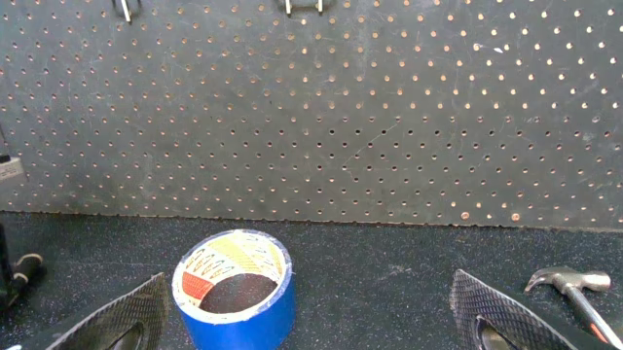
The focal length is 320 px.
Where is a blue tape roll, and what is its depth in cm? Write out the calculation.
Location: (254, 329)
Opposite edges: (173, 289), (294, 289)
Size in the image = 294 - 173 = 121 px
Real size ≈ 8.6 cm
Distance from the camera = focal length × real size / size in the image = 320 × 8.6 / 121 = 22.7 cm
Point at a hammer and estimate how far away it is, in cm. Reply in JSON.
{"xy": [568, 280], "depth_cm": 26.2}
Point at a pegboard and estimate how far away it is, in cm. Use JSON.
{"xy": [405, 111], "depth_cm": 30.3}
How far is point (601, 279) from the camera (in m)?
0.262
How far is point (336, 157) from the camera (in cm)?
32.8
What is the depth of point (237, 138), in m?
0.333
